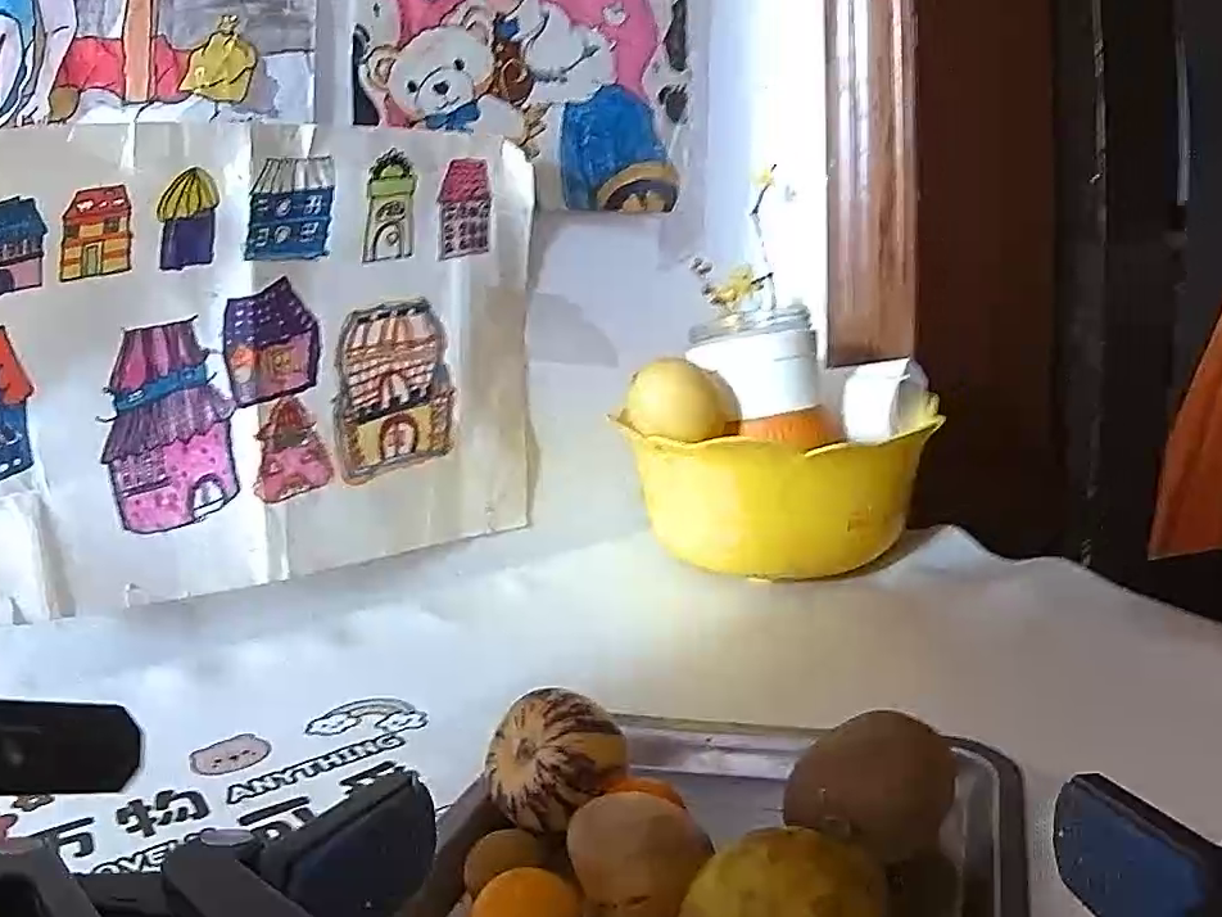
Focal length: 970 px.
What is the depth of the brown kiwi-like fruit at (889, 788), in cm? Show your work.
True size ≈ 5.2 cm
Edge pixels: (804, 750), (948, 814)
Size in the image = sqrt((948 - 804)^2 + (814 - 750)^2) = 158 px
Depth = focal length * true size / size in the image = 970 * 5.2 / 158 = 31.9 cm
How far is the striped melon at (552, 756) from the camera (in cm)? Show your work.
True size ≈ 5.2 cm
Edge pixels: (498, 810), (603, 707)
Size in the image = sqrt((603 - 498)^2 + (810 - 707)^2) = 147 px
Depth = focal length * true size / size in the image = 970 * 5.2 / 147 = 34.3 cm
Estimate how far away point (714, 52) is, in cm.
64.3
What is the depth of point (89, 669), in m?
0.432
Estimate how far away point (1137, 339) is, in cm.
80.8
